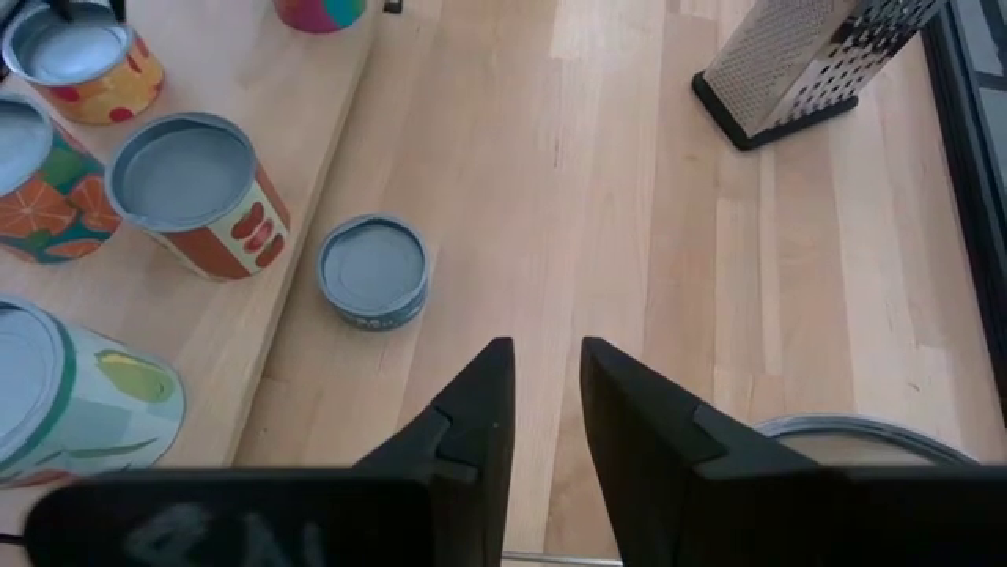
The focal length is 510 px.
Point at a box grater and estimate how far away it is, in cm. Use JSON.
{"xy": [809, 48], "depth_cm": 31.6}
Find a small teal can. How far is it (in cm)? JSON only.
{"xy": [372, 257], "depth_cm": 30.3}
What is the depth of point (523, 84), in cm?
39.7
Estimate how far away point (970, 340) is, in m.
0.345
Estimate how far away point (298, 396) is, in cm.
29.3
